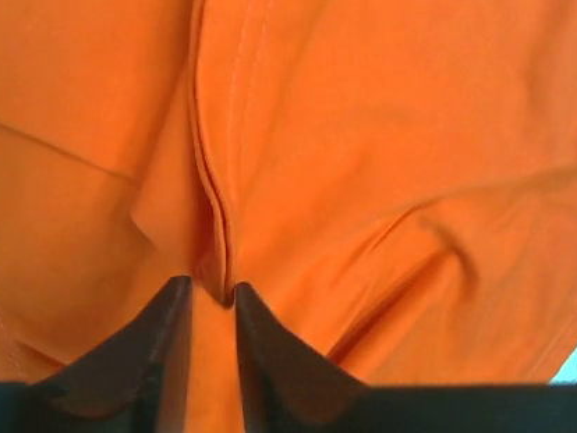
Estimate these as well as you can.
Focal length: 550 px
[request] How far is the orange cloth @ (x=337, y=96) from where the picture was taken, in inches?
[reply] I'd estimate 7.3 in.
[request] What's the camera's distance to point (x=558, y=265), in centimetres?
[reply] Roughly 26.1 cm from the viewpoint.
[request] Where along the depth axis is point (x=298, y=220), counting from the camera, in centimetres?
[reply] I'd estimate 19.1 cm.
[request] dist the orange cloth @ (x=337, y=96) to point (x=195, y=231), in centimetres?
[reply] Estimated: 6.5 cm.
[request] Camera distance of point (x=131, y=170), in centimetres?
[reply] That's 16.3 cm.
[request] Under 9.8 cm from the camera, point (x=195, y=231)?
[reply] no
